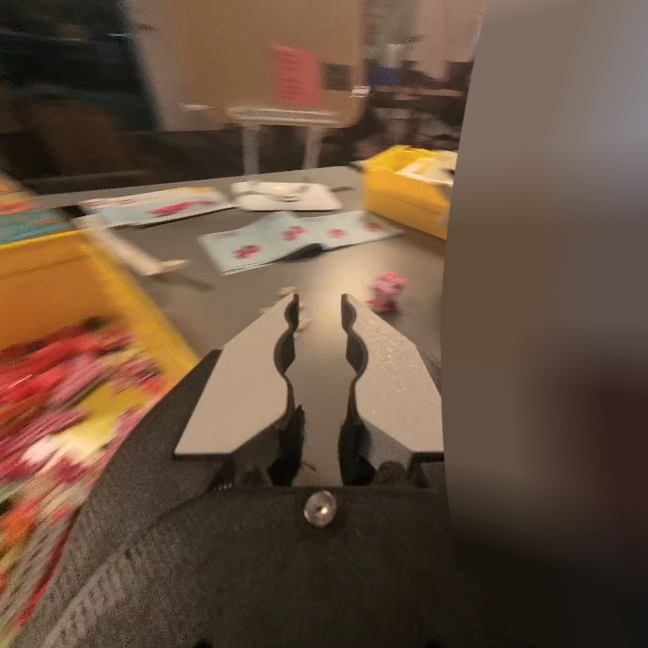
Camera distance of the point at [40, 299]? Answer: Roughly 10.5 inches.
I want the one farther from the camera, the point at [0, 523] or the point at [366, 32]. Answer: The point at [366, 32].
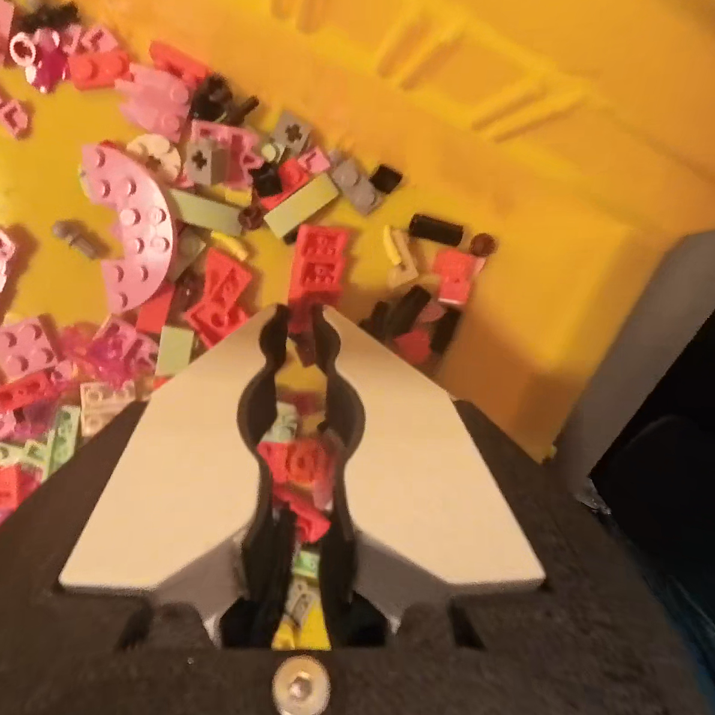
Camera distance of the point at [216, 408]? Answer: Roughly 3.6 inches.
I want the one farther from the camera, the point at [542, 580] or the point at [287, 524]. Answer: The point at [287, 524].
